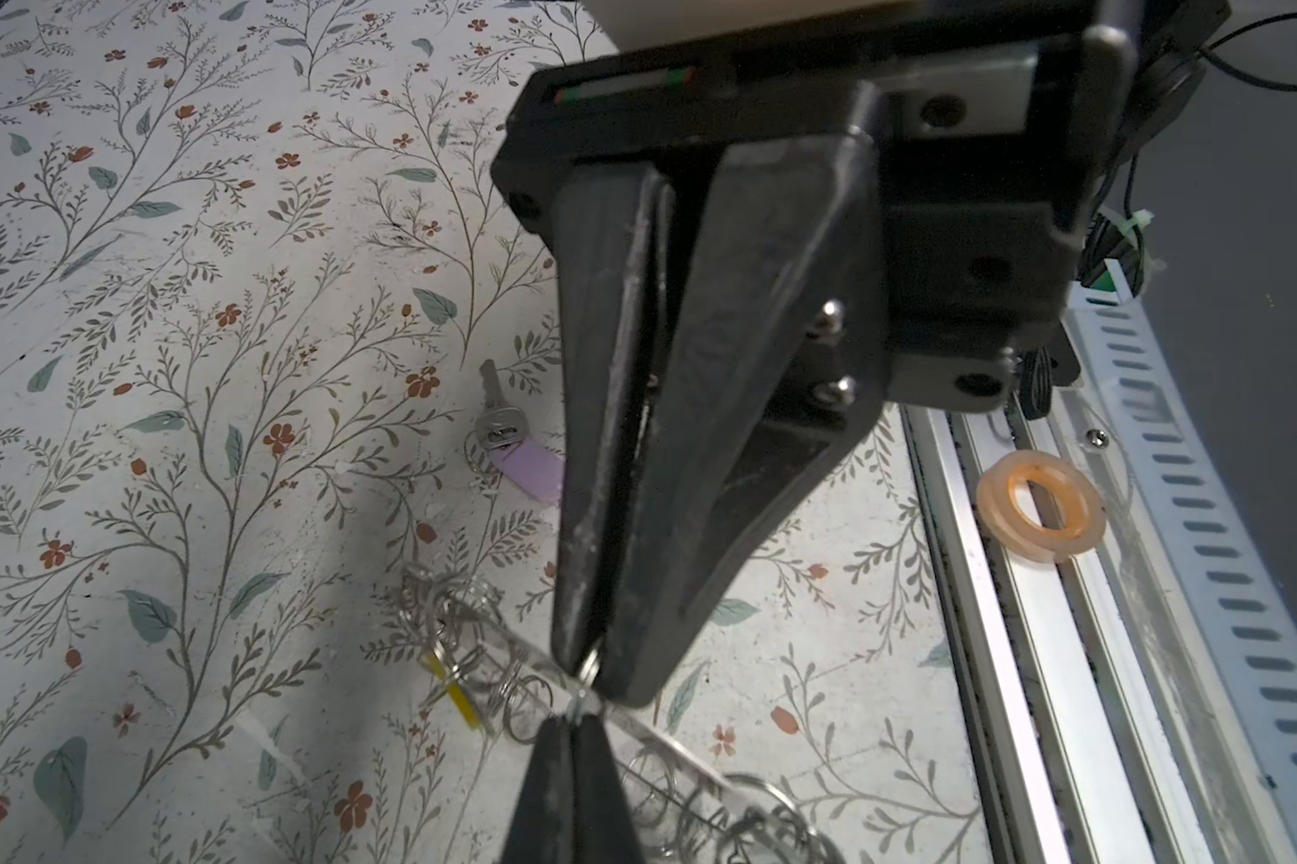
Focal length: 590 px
### Which side border of the image, left or right, has more space between it and the tan tape roll at (1038, 542)?
left

### To bring the tan tape roll at (1038, 542) to the middle of the view, should the viewport pan left or right?
right

